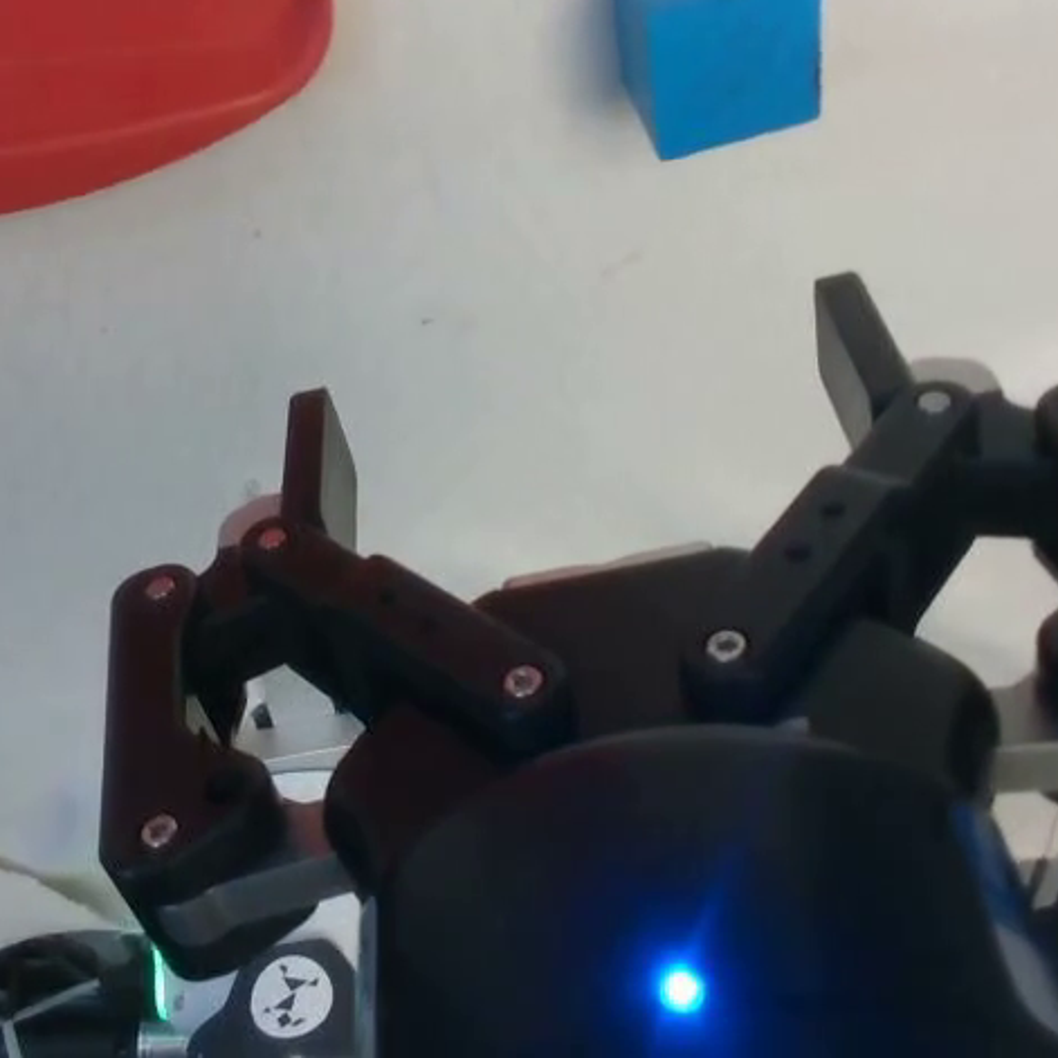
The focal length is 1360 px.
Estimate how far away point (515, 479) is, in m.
0.57
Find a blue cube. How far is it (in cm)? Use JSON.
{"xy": [715, 59], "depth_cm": 38.6}
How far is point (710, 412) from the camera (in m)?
0.55
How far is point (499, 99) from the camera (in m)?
0.44
